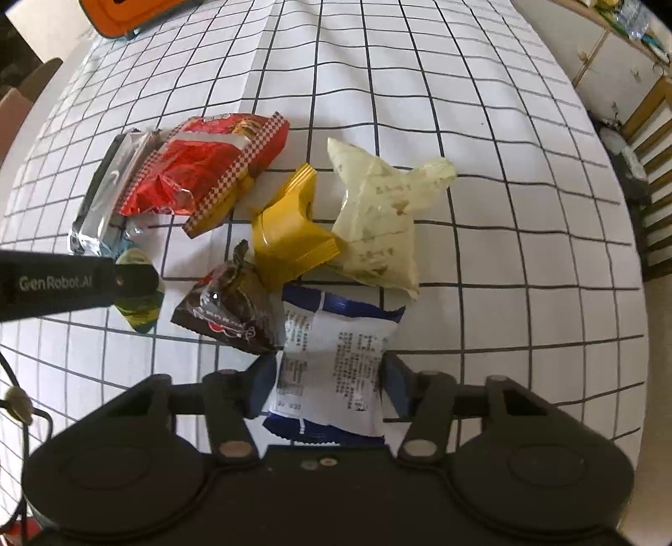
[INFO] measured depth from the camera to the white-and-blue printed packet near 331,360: 13.5 cm
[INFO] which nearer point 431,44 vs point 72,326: point 72,326
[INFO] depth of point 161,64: 24.8 cm
